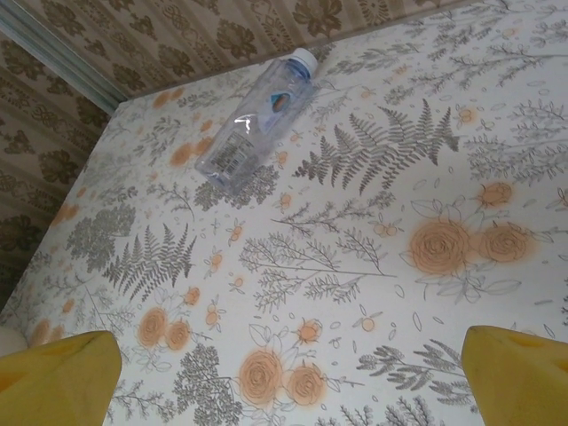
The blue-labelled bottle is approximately 2.4 in in width.
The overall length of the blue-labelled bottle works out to 7.2 in.
